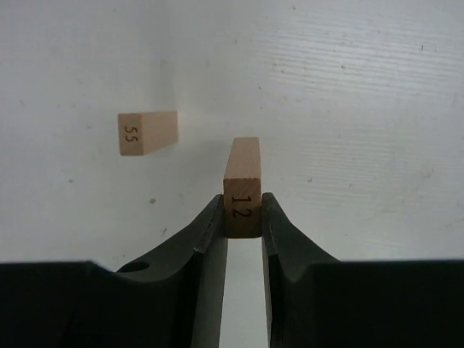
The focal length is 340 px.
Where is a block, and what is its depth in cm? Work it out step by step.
Location: (243, 172)
Edges: (224, 188), (261, 188)
Size in the image = 261 - 224 = 37 px
Real size ≈ 1.4 cm
Depth = focal length · real size / size in the image = 340 · 1.4 / 37 = 12.9 cm
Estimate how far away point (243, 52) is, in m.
0.256
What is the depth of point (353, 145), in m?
0.263
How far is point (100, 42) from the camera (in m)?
0.259
